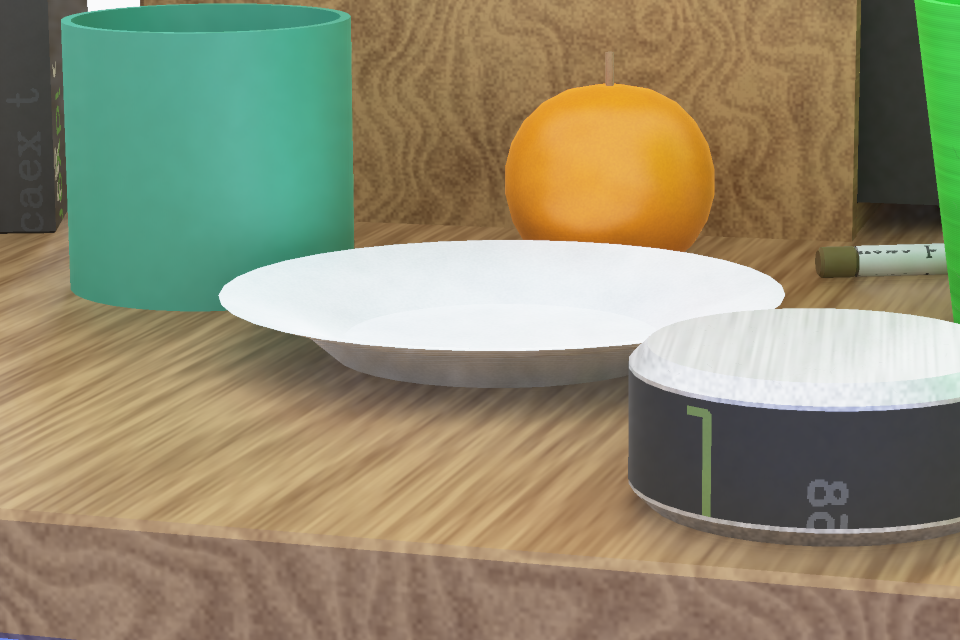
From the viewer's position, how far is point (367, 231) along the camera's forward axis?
3.214 feet

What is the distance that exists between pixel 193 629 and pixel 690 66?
0.382 meters

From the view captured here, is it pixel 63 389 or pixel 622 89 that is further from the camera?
pixel 622 89

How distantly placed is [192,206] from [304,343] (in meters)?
0.065

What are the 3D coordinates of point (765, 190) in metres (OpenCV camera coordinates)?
(0.094, -0.043, 0.959)

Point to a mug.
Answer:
[203,147]

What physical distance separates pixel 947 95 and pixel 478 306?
0.478 feet

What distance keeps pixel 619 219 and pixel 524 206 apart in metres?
0.031

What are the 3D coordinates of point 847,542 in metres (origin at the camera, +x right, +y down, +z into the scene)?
(0.076, 0.046, 0.607)

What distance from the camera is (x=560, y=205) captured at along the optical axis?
867mm

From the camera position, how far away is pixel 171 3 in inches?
39.38

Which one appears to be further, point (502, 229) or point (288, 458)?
point (502, 229)

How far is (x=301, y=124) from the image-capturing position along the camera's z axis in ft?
2.794

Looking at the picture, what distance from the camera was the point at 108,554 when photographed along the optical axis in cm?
63.4

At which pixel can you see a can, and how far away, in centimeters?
(800, 426), 60.0 centimeters

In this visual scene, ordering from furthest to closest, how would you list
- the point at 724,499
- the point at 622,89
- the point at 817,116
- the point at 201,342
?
the point at 817,116 → the point at 622,89 → the point at 201,342 → the point at 724,499

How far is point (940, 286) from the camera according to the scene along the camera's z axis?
881 millimetres

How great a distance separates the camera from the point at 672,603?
0.597m

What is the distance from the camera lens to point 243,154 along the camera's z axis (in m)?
0.844
